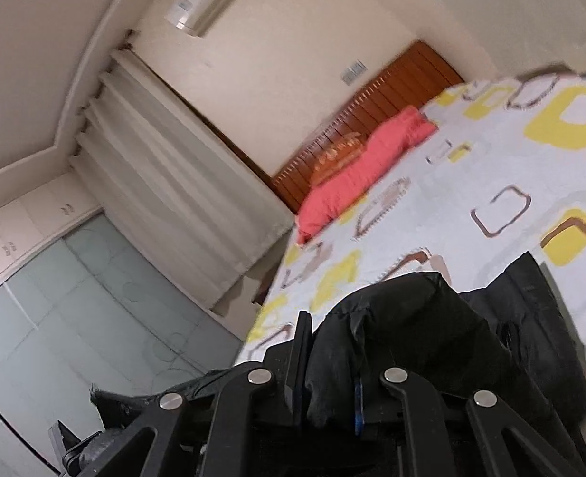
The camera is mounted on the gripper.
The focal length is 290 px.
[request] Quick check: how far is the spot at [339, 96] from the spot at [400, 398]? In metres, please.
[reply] Approx. 1.877 metres
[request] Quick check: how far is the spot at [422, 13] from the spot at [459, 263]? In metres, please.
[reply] Approx. 1.226 metres
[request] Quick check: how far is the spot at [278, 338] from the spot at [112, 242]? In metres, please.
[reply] Approx. 2.323 metres
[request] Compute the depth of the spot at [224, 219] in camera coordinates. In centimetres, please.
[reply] Approx. 211.8 centimetres
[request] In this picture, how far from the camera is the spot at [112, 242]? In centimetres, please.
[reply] Approx. 240.5 centimetres
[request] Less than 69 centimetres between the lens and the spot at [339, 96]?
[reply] No
